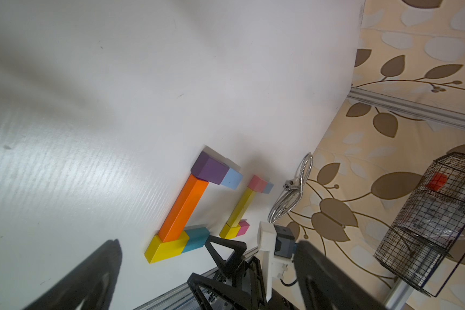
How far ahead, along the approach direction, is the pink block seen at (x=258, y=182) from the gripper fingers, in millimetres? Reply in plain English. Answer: For the fingertips to be even with the pink block seen at (x=258, y=182), the arm must advance 249 millimetres.
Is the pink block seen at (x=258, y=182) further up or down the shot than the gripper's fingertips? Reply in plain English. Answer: In the shot, the pink block seen at (x=258, y=182) appears further up.
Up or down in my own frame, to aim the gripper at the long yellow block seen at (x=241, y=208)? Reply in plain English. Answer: In the end effector's frame, pointing straight at the long yellow block seen at (x=241, y=208) requires the gripper to move down.
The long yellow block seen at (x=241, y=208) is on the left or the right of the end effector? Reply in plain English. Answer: Compared with the jaws, the long yellow block seen at (x=241, y=208) is off to the right.
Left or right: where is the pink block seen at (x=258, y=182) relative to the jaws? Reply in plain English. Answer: Measured against the claw, the pink block seen at (x=258, y=182) lies right.
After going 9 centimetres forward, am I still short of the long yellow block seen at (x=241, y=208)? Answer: Yes
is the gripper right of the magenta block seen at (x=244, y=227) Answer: No
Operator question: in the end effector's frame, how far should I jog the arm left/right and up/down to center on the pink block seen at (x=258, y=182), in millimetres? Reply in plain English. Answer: The in-plane displacement from the gripper axis to the pink block seen at (x=258, y=182) amounts to 106 millimetres right and 147 millimetres down.
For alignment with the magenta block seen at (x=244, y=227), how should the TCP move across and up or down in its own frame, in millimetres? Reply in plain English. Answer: Aligning the claw with the magenta block seen at (x=244, y=227) in gripper coordinates takes 90 millimetres right and 283 millimetres down.
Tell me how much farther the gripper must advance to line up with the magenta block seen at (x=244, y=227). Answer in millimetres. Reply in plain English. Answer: Along the gripper's pointing direction, the magenta block seen at (x=244, y=227) lies ahead of the fingertips by 256 millimetres.
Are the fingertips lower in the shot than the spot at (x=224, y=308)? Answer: No.
